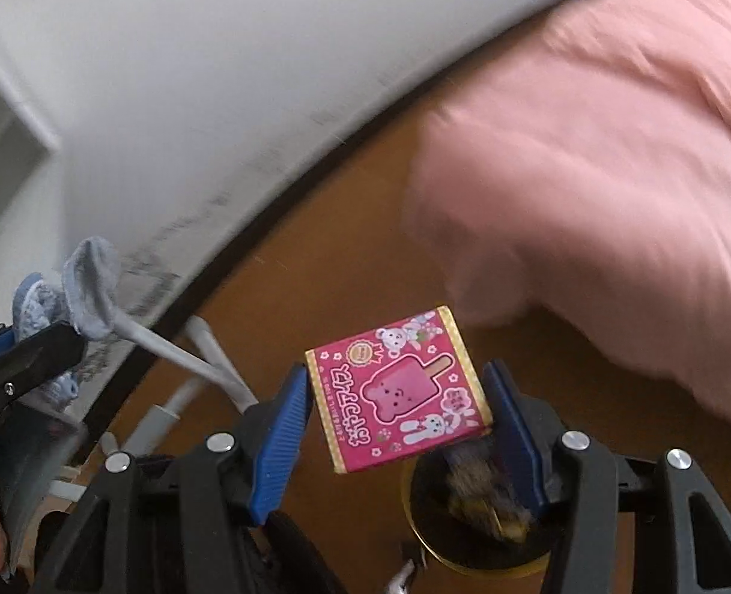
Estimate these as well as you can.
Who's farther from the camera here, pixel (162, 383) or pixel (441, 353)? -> pixel (162, 383)
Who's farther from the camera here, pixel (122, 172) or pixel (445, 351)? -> pixel (122, 172)
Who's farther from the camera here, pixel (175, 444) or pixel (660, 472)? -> pixel (175, 444)
